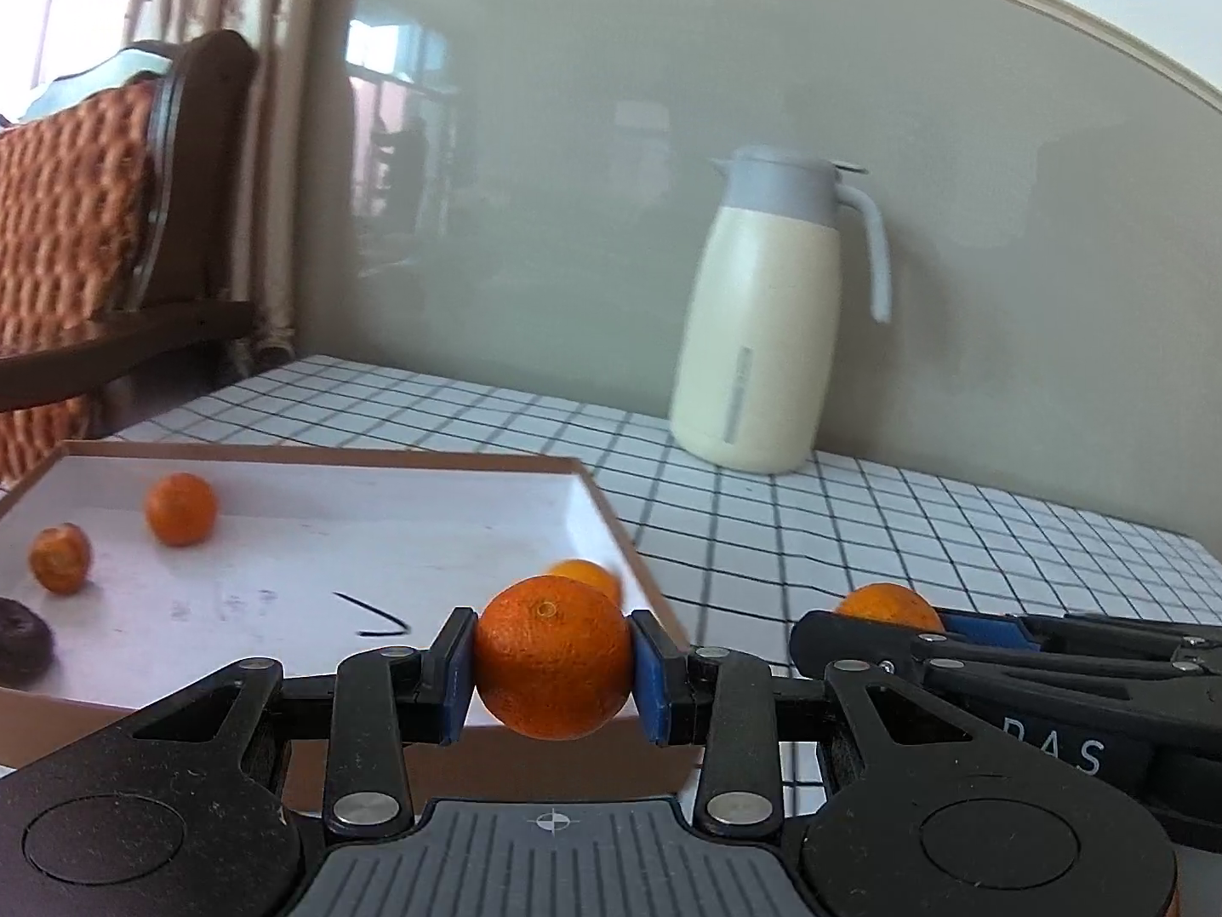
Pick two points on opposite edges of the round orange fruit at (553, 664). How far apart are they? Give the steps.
Physical size ≈ 3.5 cm
Edges: (553, 575), (553, 739)
Size in pixels = 739 − 575 = 164 px
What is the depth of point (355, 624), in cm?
28.3
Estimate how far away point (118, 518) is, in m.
0.318
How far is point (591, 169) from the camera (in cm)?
60.3
